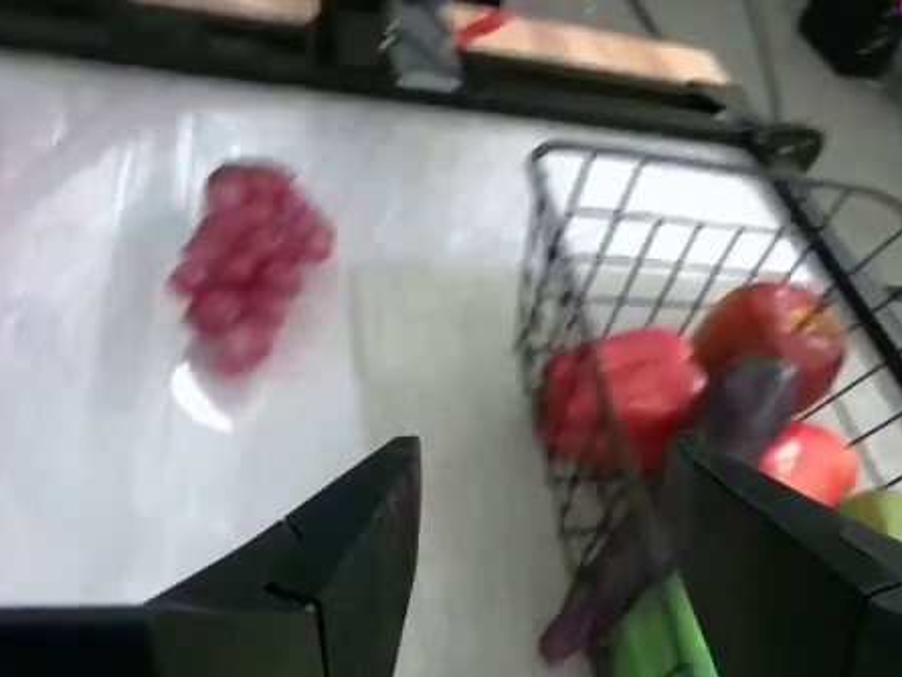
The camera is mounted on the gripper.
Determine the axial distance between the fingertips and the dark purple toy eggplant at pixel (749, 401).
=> 15.6 centimeters
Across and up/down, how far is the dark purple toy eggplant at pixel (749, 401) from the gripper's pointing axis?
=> 9.5 centimeters right and 5.5 centimeters down
